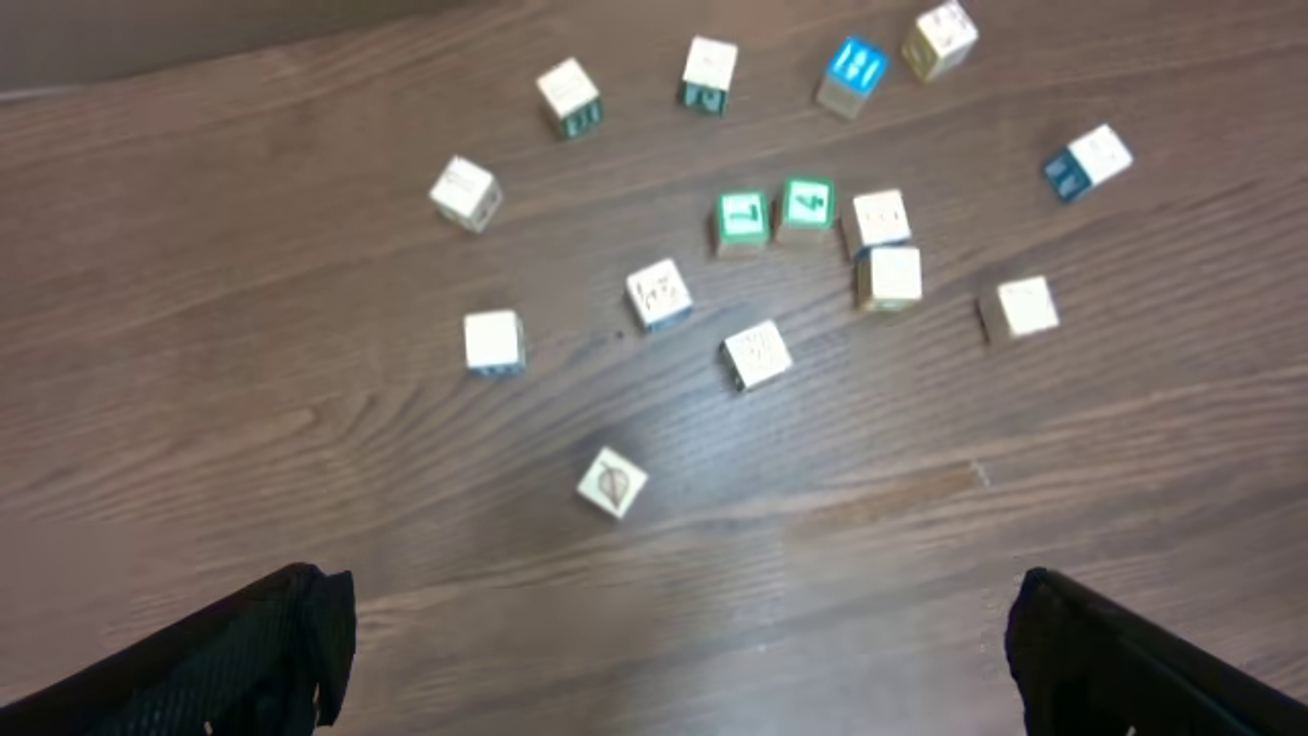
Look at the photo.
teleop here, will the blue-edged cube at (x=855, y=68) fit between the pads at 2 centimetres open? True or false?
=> False.
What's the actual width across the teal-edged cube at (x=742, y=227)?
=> Roughly 3.1 centimetres.
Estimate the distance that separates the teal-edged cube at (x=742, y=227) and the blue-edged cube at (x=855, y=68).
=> Roughly 13.1 centimetres.
